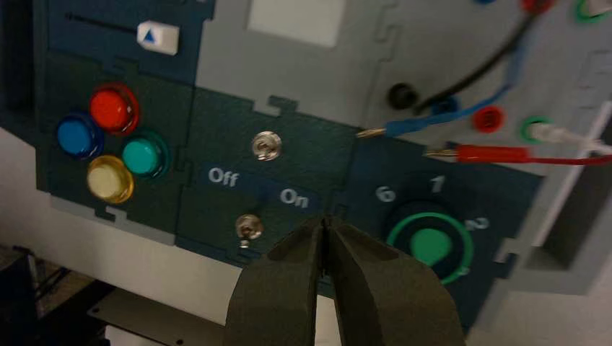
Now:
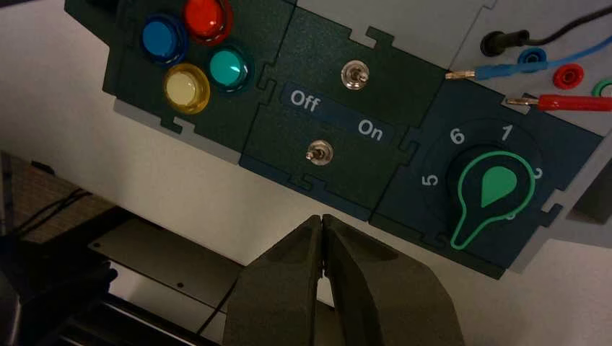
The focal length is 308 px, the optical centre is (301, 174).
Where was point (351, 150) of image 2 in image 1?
[279, 220]
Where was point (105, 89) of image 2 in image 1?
[39, 187]
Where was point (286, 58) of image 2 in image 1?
[197, 138]
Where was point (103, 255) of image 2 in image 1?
[101, 321]
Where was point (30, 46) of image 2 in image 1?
out of view
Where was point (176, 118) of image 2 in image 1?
[108, 207]
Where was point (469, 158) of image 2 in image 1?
[395, 222]
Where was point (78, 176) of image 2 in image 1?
[56, 255]
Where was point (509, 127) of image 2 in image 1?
[439, 177]
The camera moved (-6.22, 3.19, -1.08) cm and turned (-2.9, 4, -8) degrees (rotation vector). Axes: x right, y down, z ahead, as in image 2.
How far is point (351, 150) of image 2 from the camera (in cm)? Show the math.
Match in image 1: (279, 220)
Lens distortion: small
Without the rotation = (279, 220) rotated by (2.9, -4, 8) degrees = (252, 200)
Shift in x = 252 - 351 = -99 px
Pixels from centre = 252 - 301 = -49 px
Depth = (focal length × move right - pixels from centre × move ahead) / shift = (308 × (-6.22) - (-49) × (-1.08)) / (-99) = (-1915.76 - 52.92) / (-99) = -1968.68 / (-99) = 19.9 cm
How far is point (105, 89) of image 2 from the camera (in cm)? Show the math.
Match in image 1: (39, 187)
Lens distortion: small
Without the rotation = (39, 187) rotated by (2.9, -4, 8) degrees = (1, 131)
Shift in x = 1 - 105 = -104 px
Pixels from centre = 1 - 301 = -300 px
Depth = (focal length × move right - pixels from centre × move ahead) / shift = (308 × (-6.22) - (-300) × (-1.08)) / (-104) = (-1915.76 - 324) / (-104) = -2239.76 / (-104) = 21.5 cm
